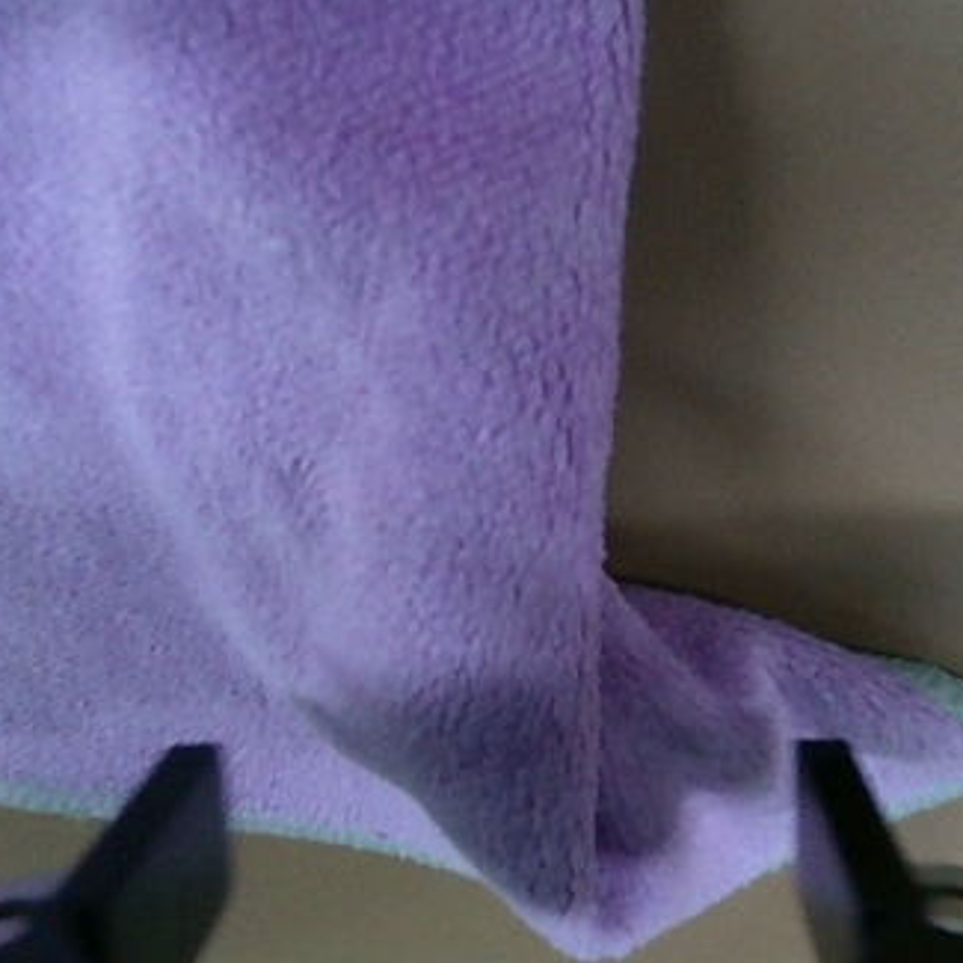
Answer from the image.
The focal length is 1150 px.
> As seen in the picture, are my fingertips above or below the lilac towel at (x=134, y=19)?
below
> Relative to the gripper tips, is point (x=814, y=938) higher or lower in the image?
lower
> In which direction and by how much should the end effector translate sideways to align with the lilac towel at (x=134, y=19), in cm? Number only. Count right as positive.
-3.7
